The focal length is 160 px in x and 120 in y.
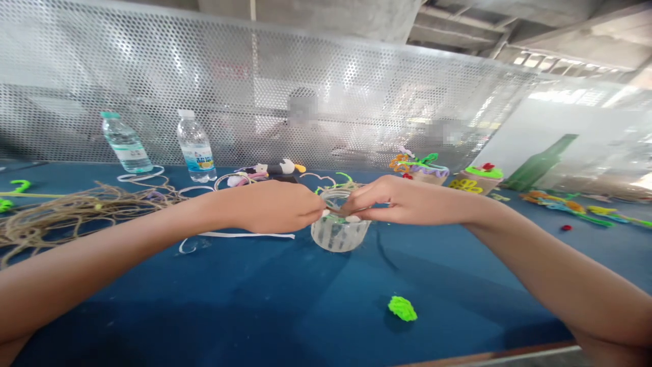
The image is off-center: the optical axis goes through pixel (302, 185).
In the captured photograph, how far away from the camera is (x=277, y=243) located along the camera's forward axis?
0.888 ft

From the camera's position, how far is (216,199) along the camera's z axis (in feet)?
0.417

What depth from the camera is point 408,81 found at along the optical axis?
18.495 ft

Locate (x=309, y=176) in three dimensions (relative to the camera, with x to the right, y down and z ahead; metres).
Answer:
(0.024, -0.044, 0.584)

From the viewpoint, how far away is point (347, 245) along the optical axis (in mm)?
231

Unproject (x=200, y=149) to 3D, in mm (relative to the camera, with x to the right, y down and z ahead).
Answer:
(-259, -122, 410)

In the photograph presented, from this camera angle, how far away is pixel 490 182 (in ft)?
1.446

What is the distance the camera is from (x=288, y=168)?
577 mm

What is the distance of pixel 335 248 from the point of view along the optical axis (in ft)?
0.770

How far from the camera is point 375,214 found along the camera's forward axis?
0.562ft

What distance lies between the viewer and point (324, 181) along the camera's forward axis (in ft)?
1.804
